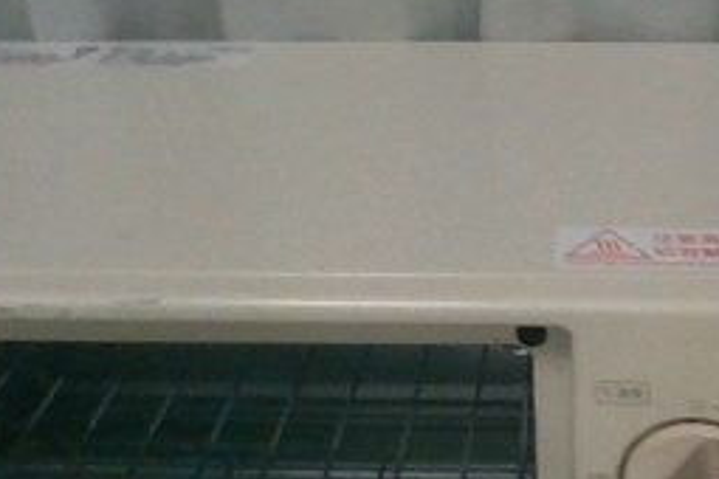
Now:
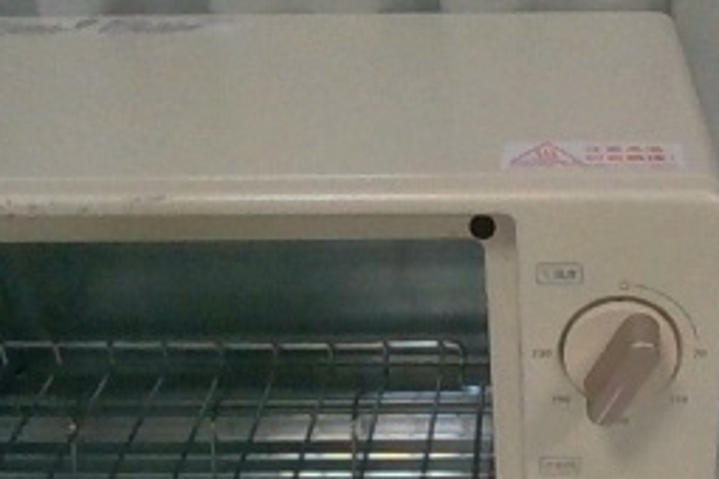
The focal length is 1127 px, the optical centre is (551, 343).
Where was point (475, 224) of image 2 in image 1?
[523, 332]
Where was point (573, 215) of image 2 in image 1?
[641, 328]
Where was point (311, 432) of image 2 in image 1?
out of view
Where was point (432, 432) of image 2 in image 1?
out of view
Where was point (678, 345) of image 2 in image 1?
out of view
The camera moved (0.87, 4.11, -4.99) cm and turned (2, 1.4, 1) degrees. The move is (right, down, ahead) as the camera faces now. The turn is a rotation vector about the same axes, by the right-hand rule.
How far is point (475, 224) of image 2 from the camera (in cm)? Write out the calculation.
Match in image 1: (523, 332)
Lens distortion: small
Without the rotation = (523, 332) rotated by (-2, -1.4, -1) degrees = (496, 372)
Shift in y = 372 - 224 = 148 px
Pixels from centre = 372 - 343 = 29 px
Depth = (focal length * move down - pixels from centre * move ahead) / shift = (1127 * 4.11 - 29 * (-4.99)) / 148 = (4631.97 - (-144.71)) / 148 = 4776.68 / 148 = 32.3 cm
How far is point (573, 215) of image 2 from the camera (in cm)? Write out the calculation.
Match in image 1: (641, 328)
Lens distortion: small
Without the rotation = (641, 328) rotated by (-2, -1.4, -1) degrees = (613, 366)
Shift in y = 366 - 215 = 151 px
Pixels from centre = 366 - 343 = 23 px
Depth = (focal length * move down - pixels from centre * move ahead) / shift = (1127 * 4.11 - 23 * (-4.99)) / 151 = (4631.97 - (-114.77)) / 151 = 4746.74 / 151 = 31.4 cm
